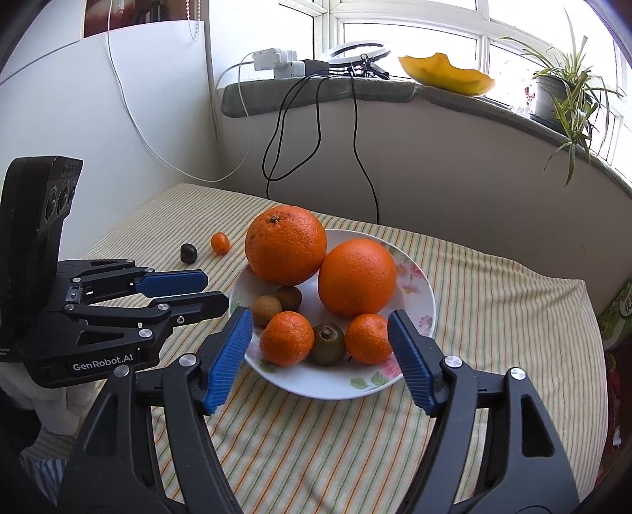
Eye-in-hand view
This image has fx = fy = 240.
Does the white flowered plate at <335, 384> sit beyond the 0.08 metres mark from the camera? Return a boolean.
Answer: True
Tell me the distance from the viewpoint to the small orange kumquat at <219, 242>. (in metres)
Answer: 0.284
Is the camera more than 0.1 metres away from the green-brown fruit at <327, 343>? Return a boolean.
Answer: True
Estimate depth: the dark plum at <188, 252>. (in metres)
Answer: 0.274
